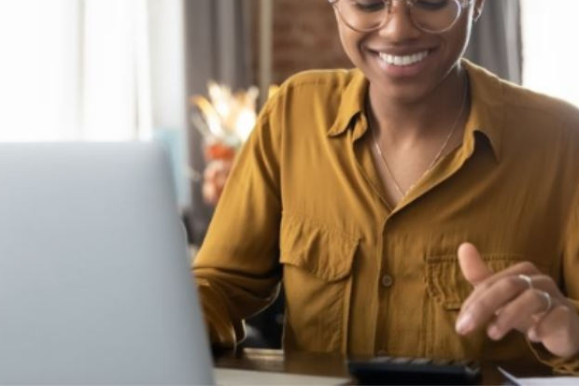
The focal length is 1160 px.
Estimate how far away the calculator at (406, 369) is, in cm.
114.6
